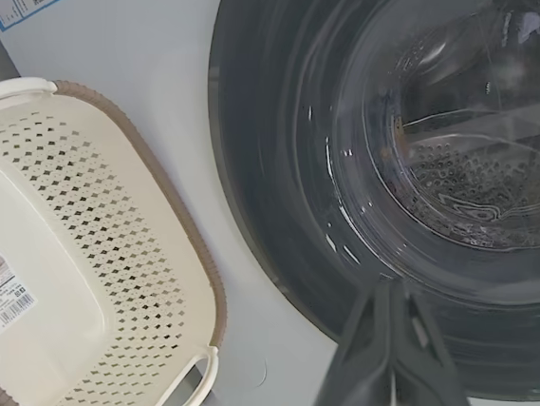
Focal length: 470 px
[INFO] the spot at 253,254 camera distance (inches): 17
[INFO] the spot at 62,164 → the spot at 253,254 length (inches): 8
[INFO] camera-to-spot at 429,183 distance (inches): 16
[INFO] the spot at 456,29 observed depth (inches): 13
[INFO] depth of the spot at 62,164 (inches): 19
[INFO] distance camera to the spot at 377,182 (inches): 16
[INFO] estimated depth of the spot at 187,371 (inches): 18
